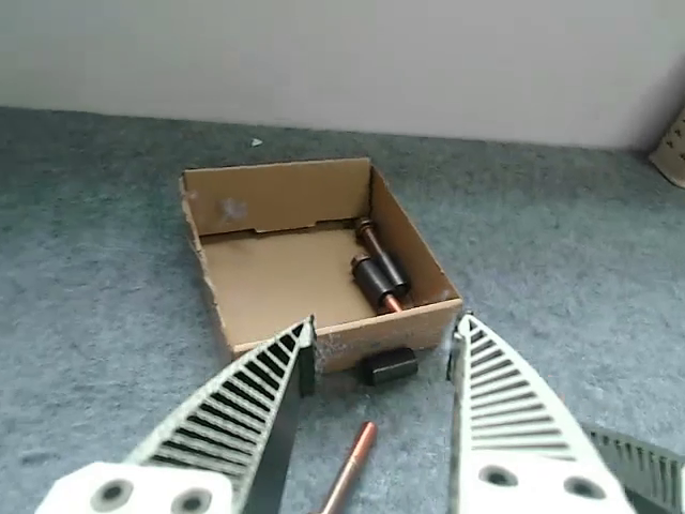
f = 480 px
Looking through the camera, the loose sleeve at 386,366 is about 309 mm away.
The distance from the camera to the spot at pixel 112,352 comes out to 296 mm.
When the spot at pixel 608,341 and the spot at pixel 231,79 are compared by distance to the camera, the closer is the spot at pixel 608,341.
